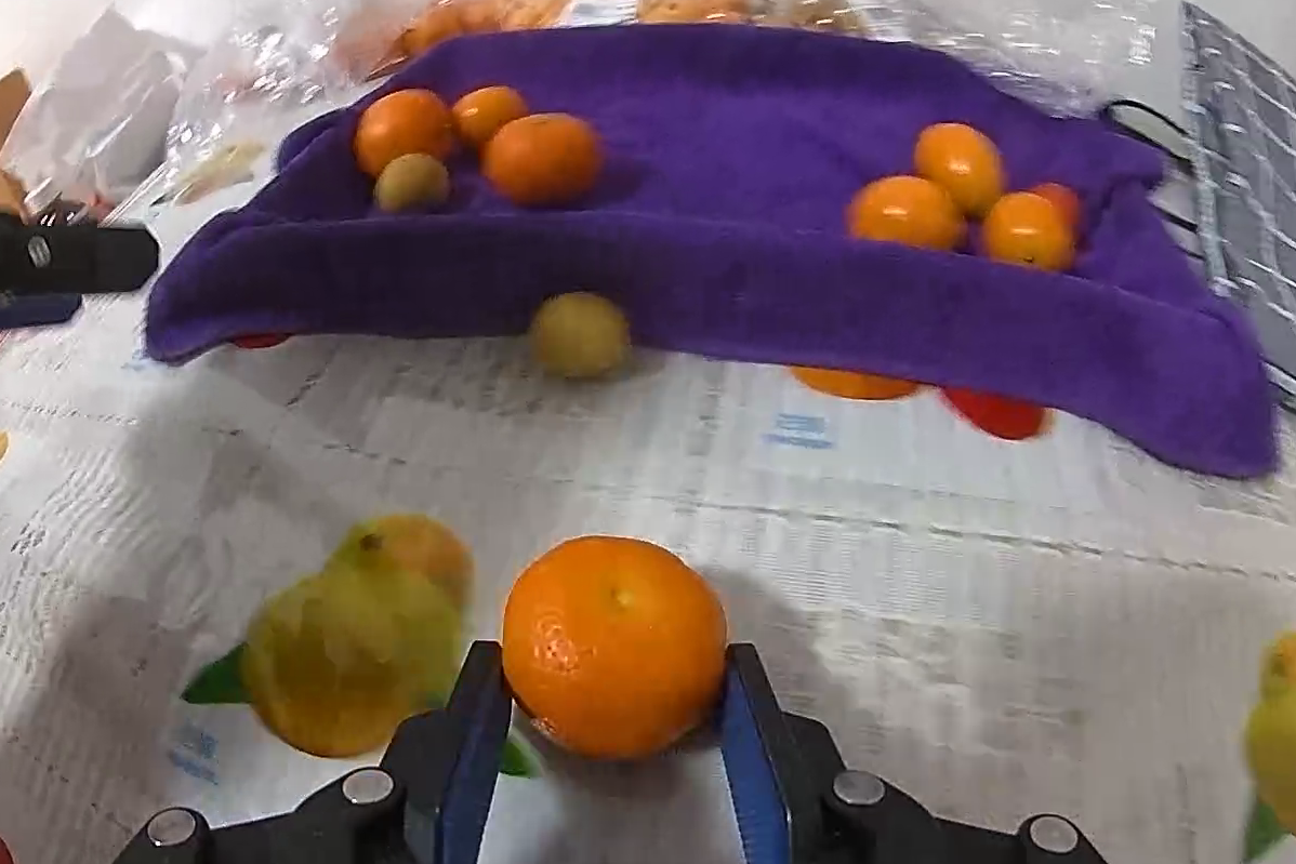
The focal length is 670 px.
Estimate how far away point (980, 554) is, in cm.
13.7
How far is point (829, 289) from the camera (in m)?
0.159
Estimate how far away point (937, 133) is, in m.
0.202
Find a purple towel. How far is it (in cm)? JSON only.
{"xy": [740, 134], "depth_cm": 25.3}
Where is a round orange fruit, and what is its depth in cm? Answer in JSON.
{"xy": [613, 633], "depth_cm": 10.0}
